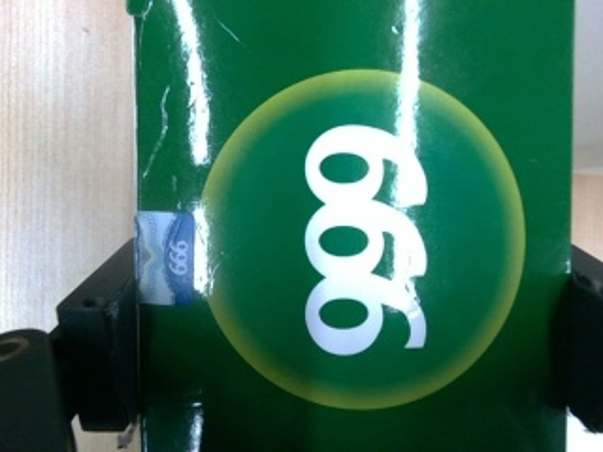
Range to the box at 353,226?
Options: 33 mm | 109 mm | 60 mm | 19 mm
60 mm
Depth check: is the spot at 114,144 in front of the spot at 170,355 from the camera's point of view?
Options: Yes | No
No
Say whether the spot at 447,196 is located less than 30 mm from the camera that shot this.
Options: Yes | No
No
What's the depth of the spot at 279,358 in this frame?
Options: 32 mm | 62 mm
62 mm
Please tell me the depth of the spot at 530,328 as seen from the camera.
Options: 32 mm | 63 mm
63 mm
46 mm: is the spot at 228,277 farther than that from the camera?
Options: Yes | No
Yes
